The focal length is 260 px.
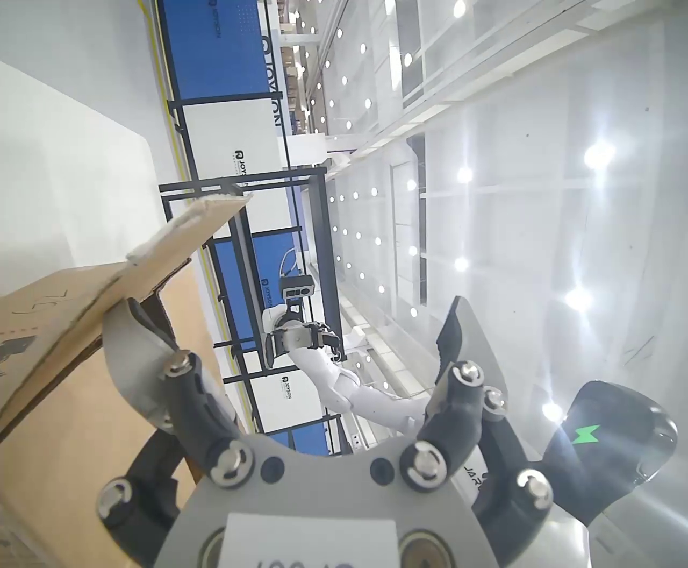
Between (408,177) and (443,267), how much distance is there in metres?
2.002

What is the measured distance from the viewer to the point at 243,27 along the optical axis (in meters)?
2.356

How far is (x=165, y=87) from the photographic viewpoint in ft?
7.849

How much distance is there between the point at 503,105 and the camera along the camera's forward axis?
3.780m

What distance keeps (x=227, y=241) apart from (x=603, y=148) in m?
4.888

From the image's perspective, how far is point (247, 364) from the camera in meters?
3.209

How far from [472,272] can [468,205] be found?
121.4cm

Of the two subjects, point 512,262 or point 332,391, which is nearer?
point 332,391

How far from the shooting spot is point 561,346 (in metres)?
3.746

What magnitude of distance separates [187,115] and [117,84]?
3.200ft

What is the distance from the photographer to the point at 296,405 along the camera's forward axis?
3492 millimetres

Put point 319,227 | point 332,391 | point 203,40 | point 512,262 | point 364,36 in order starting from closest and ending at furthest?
point 332,391
point 319,227
point 203,40
point 512,262
point 364,36

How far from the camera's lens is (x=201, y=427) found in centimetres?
6.5

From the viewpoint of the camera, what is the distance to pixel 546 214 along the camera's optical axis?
364.7 centimetres

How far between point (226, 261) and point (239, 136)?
1354 millimetres

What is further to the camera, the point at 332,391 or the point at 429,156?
the point at 429,156

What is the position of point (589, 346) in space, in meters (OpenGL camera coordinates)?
(3.711, -0.821, -3.421)

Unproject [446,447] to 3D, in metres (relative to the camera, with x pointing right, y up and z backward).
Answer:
(0.029, -0.039, -0.062)

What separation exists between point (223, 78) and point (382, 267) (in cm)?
497.3

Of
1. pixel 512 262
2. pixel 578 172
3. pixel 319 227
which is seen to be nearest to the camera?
pixel 319 227

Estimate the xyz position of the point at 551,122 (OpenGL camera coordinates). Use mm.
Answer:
(3169, 2363, -3394)

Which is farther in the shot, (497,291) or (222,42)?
(497,291)

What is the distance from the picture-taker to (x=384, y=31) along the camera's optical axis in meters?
4.208
